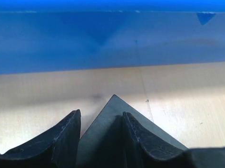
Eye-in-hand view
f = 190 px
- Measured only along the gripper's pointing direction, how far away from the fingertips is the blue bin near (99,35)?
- About 1.5cm along the axis.
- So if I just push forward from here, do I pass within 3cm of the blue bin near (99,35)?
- no
